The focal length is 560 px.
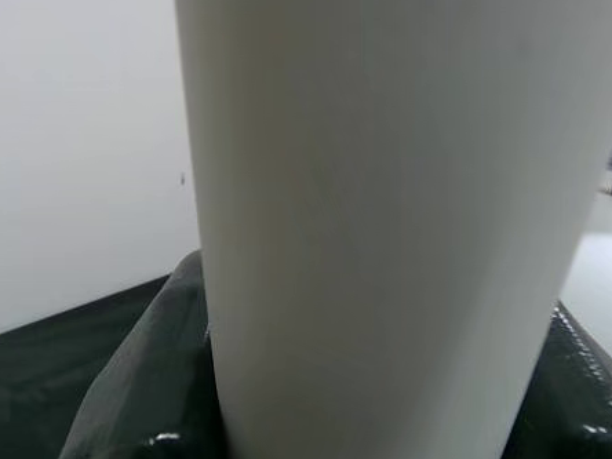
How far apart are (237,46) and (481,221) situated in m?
0.029

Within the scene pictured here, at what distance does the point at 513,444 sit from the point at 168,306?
4.3 cm

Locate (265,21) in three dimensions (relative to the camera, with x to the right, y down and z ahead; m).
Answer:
(-0.004, -0.019, 0.050)

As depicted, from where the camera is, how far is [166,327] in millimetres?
65

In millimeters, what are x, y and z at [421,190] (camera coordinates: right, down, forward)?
(11, -4, 54)

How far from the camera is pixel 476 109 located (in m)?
0.051

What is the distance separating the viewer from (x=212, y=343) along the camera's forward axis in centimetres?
6.2

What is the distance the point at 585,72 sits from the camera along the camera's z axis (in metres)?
0.051

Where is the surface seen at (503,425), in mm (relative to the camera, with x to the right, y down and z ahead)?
(21, 21, 60)

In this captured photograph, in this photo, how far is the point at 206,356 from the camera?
63mm

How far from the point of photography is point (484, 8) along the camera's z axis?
4.7 centimetres

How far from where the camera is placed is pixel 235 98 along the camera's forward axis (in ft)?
0.179

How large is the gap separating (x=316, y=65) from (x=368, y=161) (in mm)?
10

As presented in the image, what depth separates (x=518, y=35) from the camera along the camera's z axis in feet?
0.158

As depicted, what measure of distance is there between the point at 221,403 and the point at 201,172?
26 millimetres

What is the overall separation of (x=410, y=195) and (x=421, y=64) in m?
0.012

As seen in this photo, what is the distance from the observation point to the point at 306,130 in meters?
0.053
